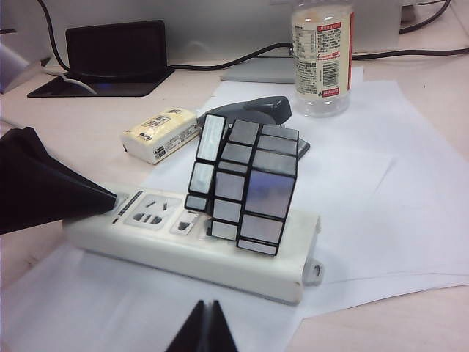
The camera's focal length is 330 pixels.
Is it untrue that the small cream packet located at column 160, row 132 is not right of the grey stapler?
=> no
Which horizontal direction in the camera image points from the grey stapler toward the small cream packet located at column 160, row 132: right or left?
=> left
